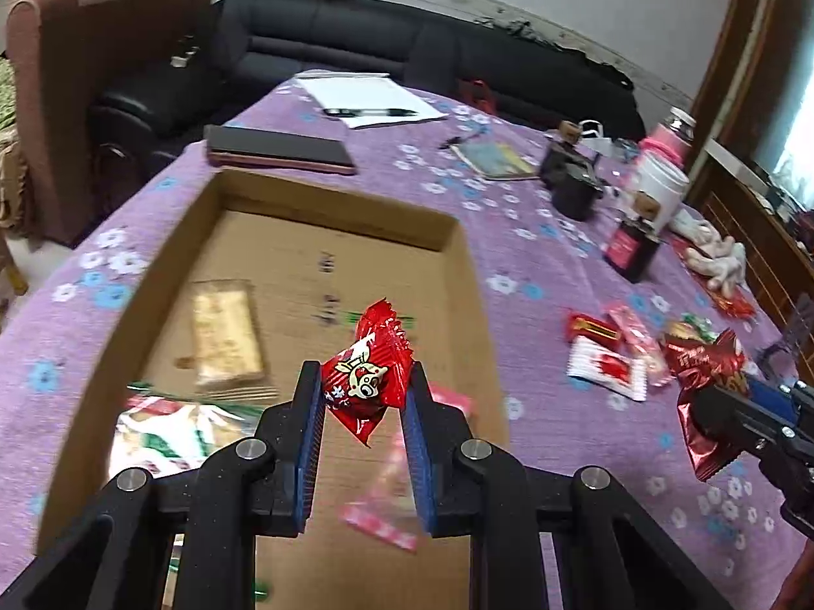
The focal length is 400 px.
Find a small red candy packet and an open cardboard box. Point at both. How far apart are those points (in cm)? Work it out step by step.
Small red candy packet: at (366, 379), depth ≈ 10.6 cm
Open cardboard box: at (340, 211), depth ≈ 32.3 cm
Difference across the image ≈ 7.9 cm
Depth difference = 32.3 − 10.6 = 21.7 cm
Total distance = √(difference across the image² + depth difference²) = √(7.9² + 21.7²) = 23.1 cm
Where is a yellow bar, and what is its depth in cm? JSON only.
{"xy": [227, 334], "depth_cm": 22.0}
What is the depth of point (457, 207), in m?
0.41
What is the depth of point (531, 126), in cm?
135.6
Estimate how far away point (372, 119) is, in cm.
53.4
